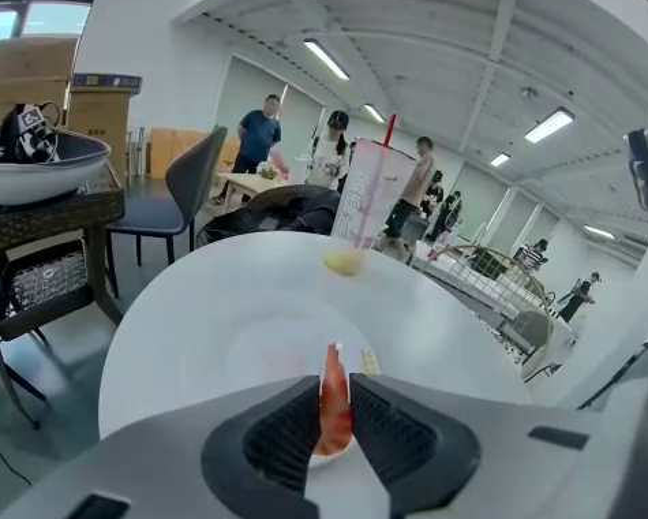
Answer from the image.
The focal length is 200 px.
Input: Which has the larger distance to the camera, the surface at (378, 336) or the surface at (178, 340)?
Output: The surface at (378, 336)
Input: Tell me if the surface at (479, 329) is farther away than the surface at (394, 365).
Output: Yes
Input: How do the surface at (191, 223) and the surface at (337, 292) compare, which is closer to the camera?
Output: The surface at (337, 292)
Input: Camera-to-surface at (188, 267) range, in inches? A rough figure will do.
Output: 8 inches
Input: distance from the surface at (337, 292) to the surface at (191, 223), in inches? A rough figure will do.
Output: 43 inches
